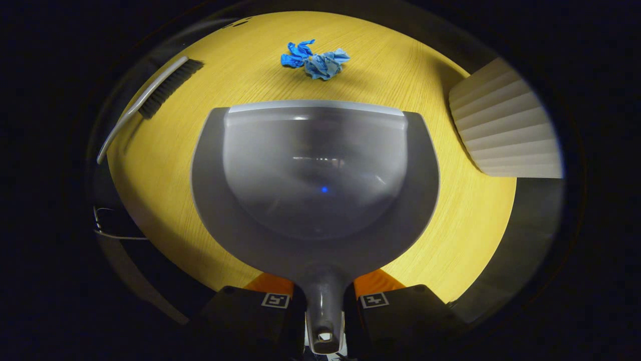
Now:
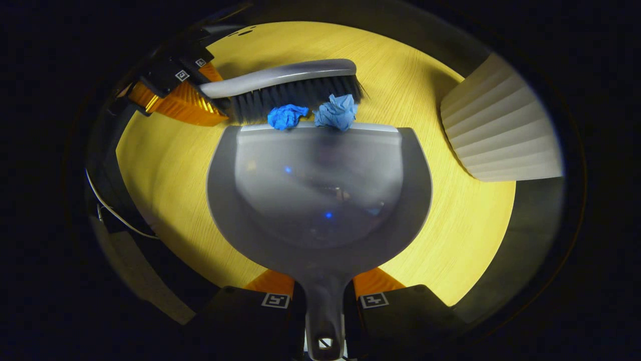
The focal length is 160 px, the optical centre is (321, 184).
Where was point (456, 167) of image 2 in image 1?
[465, 160]
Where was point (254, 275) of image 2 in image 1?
[253, 278]
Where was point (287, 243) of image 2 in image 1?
[289, 246]
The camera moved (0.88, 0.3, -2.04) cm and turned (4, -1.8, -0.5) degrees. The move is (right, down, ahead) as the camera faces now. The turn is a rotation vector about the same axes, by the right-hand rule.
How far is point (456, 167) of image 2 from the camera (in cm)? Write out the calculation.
Same point in image 1: (465, 160)
Lens distortion: too large to triangulate
Estimated depth ≈ 17.1 cm
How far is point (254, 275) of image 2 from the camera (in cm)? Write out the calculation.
Same point in image 1: (253, 278)
Lens distortion: too large to triangulate
Estimated depth ≈ 15.2 cm
